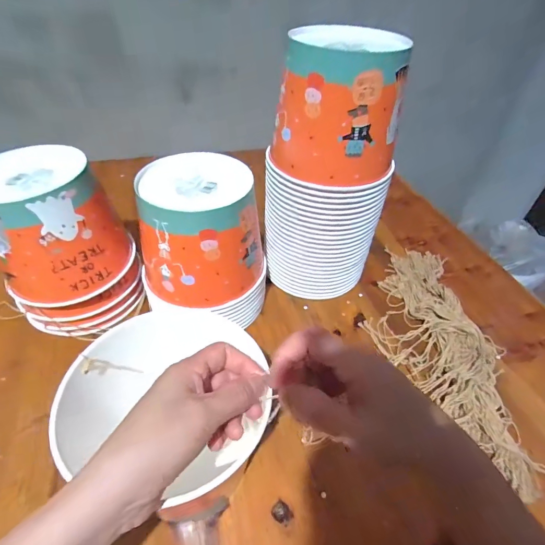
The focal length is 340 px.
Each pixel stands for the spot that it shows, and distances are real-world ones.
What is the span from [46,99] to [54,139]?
0.076 metres

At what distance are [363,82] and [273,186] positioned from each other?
179mm

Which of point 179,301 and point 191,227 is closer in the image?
point 191,227

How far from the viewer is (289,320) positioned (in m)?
0.496

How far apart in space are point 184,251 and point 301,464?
25.7 cm

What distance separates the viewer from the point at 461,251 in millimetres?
616

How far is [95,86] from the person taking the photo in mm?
708

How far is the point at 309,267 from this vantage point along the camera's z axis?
0.514 metres

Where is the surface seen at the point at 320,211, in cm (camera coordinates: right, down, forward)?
(6.7, -8.4, 47.5)

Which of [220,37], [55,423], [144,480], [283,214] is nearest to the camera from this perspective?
[144,480]

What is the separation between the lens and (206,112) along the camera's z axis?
761 millimetres

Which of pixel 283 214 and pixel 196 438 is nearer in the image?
pixel 196 438

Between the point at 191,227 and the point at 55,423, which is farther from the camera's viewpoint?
the point at 191,227

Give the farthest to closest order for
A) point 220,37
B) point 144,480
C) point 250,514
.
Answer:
1. point 220,37
2. point 250,514
3. point 144,480

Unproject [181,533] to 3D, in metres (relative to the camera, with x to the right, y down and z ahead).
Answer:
(-0.083, 0.240, 0.316)

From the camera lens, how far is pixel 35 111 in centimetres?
70.4

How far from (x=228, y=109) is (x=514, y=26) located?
85.7cm

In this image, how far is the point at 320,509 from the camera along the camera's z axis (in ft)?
1.097

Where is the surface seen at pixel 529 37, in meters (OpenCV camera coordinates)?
(0.688, -0.630, 0.919)

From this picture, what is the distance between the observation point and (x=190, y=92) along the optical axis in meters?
0.737

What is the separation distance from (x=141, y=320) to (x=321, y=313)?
0.843ft

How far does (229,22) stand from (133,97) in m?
0.251

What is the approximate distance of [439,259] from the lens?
0.591 m
